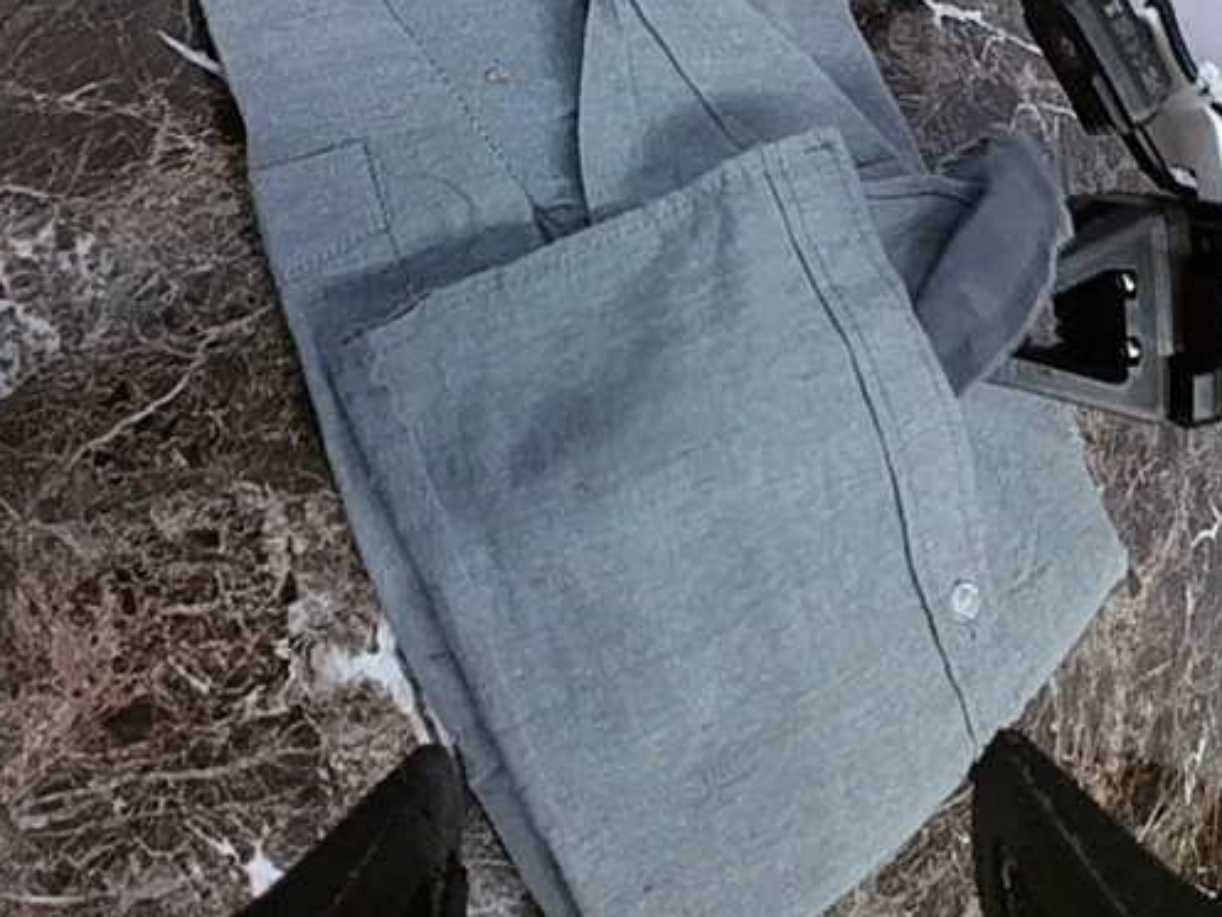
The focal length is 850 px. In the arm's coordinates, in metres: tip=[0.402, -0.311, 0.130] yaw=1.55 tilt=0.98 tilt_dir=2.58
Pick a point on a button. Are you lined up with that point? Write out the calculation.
Button: at (964, 602)
Where the gripper would land, going straight down: (434, 716)
Gap right in the image ≈ 0.140 m
Gap up in the image ≈ 0.028 m
Image right, in the arm's axes = (cos(yaw), sin(yaw)) = (cos(1.55), sin(1.55)) = (0.021, 1.000)
Image up, in the arm's axes = (-sin(yaw), cos(yaw)) = (-1.000, 0.021)
Move = gap right * image right + gap up * image up = 0.140 * (0.021, 1.000) + 0.028 * (-1.000, 0.021) = (-0.025, 0.141) m
Goal = tip + move = (0.402, -0.311) + (-0.025, 0.141) = (0.377, -0.170) m
Distance to move = sqrt((-0.025)^2 + 0.141^2) = 0.143 m
Lined up (within 0.02 m)? 0.143 >= 0.02, so no
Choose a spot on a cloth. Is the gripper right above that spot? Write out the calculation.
Cloth: at (641, 306)
Where the gripper would land, going straight down: (434, 716)
Gap right in the image ≈ 0.038 m
Gap up in the image ≈ 0.100 m
Image right, in the arm's axes = (cos(yaw), sin(yaw)) = (cos(1.55), sin(1.55)) = (0.021, 1.000)
Image up, in the arm's axes = (-sin(yaw), cos(yaw)) = (-1.000, 0.021)
Move = gap right * image right + gap up * image up = 0.038 * (0.021, 1.000) + 0.100 * (-1.000, 0.021) = (-0.099, 0.040) m
Goal = tip + move = (0.402, -0.311) + (-0.099, 0.040) = (0.303, -0.271) m
Distance to move = sqrt((-0.099)^2 + 0.040^2) = 0.107 m
Lined up (within 0.02 m)? 0.107 >= 0.02, so no
